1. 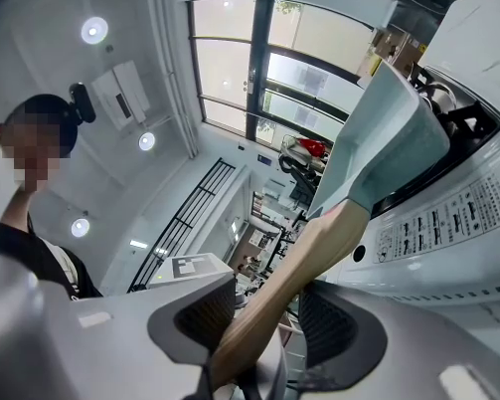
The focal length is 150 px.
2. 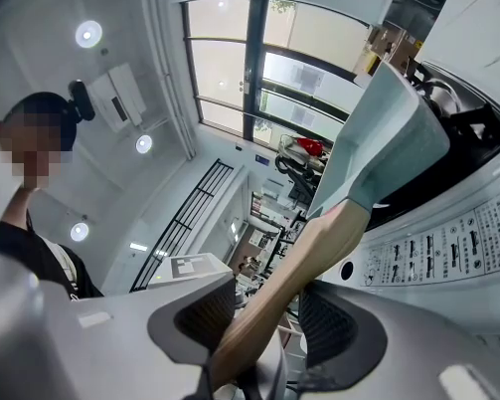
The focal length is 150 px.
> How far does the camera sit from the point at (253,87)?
about 2.85 m
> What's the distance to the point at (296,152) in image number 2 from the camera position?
about 3.17 m
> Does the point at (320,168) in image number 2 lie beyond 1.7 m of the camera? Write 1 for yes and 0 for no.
1
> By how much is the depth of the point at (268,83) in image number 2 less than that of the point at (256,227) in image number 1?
5.08 m
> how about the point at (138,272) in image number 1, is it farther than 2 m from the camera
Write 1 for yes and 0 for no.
1
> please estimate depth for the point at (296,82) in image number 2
about 2.40 m
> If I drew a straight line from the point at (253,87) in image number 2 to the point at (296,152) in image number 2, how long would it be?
about 1.73 m
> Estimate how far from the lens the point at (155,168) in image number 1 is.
about 5.00 m
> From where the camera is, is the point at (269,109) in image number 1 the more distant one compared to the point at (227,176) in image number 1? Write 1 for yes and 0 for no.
0
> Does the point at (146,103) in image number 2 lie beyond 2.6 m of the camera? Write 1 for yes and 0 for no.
1
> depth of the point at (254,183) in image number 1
about 5.66 m
